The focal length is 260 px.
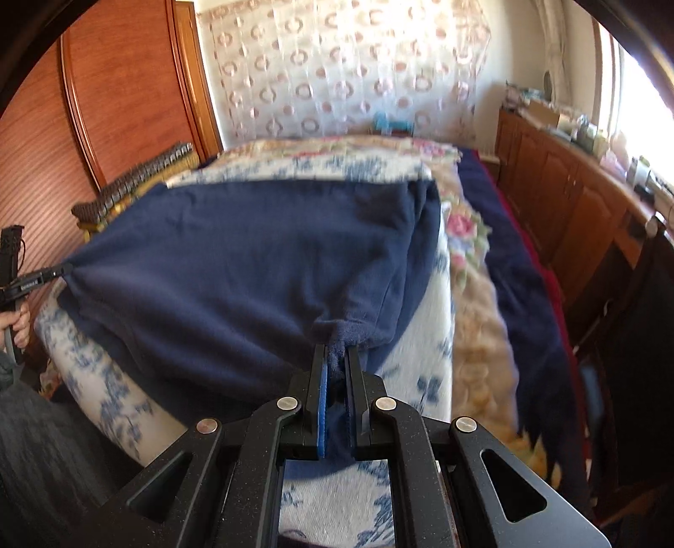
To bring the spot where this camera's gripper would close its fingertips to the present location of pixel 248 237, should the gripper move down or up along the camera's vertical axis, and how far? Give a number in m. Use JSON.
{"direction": "up", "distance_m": 0.096}

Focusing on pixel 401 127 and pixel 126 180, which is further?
pixel 401 127

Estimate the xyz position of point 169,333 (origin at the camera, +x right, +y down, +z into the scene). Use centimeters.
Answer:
(-12.3, 3.2, 17.0)

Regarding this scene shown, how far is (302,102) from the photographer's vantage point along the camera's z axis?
174.2cm

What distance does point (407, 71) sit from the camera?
4.587 feet

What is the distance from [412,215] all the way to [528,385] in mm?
389

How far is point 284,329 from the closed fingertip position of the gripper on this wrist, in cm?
5.8

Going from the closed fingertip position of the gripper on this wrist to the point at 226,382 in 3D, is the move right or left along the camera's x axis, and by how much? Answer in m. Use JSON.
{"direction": "left", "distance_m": 0.066}

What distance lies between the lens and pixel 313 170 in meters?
0.43

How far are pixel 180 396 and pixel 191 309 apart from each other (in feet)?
0.23

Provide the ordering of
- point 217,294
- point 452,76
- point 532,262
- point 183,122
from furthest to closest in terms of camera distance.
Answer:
point 452,76
point 183,122
point 532,262
point 217,294

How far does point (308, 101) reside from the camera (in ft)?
5.68

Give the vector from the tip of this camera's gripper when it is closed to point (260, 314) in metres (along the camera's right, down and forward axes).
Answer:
(-0.055, -0.019, 0.059)

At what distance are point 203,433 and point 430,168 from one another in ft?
3.99

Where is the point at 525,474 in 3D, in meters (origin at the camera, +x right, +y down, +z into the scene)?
(0.049, 0.047, 0.041)

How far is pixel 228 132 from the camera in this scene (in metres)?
2.04

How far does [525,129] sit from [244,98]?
219.4 centimetres

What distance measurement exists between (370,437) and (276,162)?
1.753 ft

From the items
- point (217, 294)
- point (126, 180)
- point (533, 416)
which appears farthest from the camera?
point (126, 180)

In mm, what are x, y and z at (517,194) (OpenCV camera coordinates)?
(1255, -656, 1408)

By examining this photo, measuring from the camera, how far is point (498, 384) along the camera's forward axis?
0.39 m

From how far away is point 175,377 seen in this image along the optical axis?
0.495 feet

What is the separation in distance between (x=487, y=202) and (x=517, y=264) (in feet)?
1.17

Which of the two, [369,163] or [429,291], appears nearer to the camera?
[429,291]

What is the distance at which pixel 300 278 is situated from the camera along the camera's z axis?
8.63 inches

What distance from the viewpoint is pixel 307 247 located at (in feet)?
0.82

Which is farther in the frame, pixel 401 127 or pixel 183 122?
pixel 401 127
